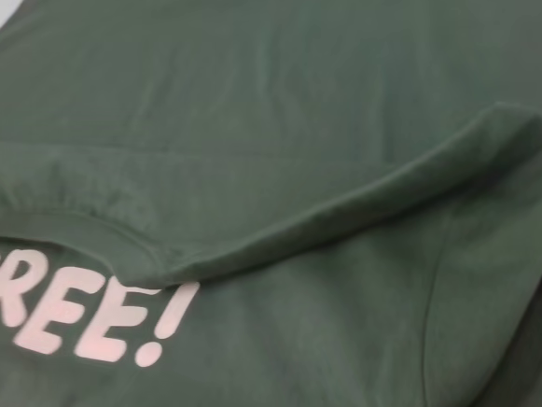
From where this photo was taken, how far away is the spot at pixel (280,2)? Answer in mm.
425 millimetres or so.

Give me the range from the camera to the spot at pixel (434,117). Answer in mm.
Somewhere near 308 millimetres.

Judging from the image, how far is the spot at pixel (30,294) from the spot at pixel (280,2)? Answer in mm.
Roughly 268 millimetres in a straight line.

Which is nearest the camera out of the spot at pixel (30,294) and the spot at pixel (531,244)?
The spot at pixel (531,244), I think.

How far from the camera would you say the spot at pixel (363,311) is? Answer in mm.
254 millimetres, roughly.

Roughly how far is the spot at pixel (151,292) from the spot at pixel (354,388) in the actual scene? Answer in mm.
Approximately 121 millimetres.

What is the distance between the camera and the spot at pixel (354,388)? Answer in mm.
234 millimetres.

Next, the distance between the spot at pixel (363,311) and the spot at pixel (531,244). Answer in mm.
78 millimetres or so.

